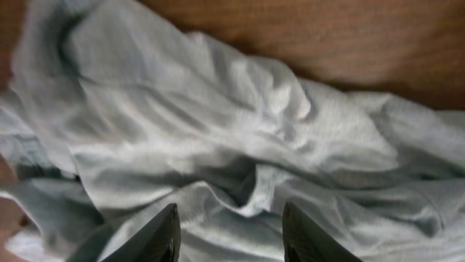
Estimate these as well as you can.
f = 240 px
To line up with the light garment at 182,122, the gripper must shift left.
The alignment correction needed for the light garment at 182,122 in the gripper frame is 25 mm left and 24 mm up.
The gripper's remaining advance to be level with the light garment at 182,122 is 38 mm.
